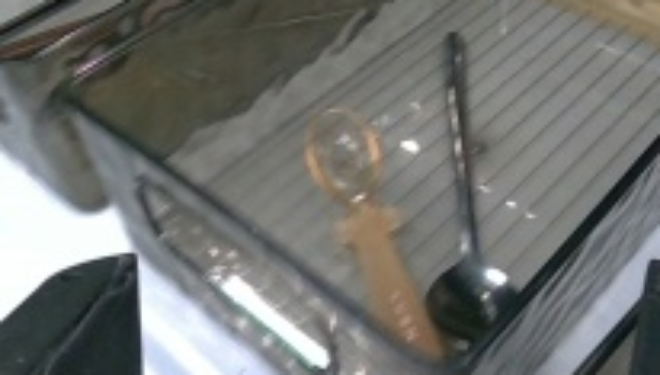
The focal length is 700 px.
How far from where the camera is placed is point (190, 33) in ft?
0.848

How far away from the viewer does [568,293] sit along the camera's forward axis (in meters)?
0.193

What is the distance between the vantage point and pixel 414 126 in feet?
1.004

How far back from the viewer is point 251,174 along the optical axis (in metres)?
0.293

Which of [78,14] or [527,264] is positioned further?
[78,14]

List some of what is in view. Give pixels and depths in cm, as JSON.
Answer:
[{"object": "spoon", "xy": [462, 216], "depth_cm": 27.0}, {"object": "orange-tinted utensil", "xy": [376, 245], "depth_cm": 25.3}]

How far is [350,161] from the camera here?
0.294m

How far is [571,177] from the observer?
0.917 ft

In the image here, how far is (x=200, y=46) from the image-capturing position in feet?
0.865

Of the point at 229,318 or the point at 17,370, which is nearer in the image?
the point at 17,370

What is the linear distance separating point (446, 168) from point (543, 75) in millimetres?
76

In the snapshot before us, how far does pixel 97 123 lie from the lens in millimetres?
207

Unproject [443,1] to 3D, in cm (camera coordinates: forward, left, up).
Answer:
(36.3, -5.7, 9.4)

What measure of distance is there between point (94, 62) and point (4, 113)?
54 mm

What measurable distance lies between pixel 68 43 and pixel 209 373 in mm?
120

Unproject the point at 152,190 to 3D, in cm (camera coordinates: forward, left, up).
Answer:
(20.9, 5.4, -0.1)

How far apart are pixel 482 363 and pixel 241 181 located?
0.528 feet

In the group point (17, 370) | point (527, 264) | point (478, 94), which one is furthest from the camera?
point (478, 94)
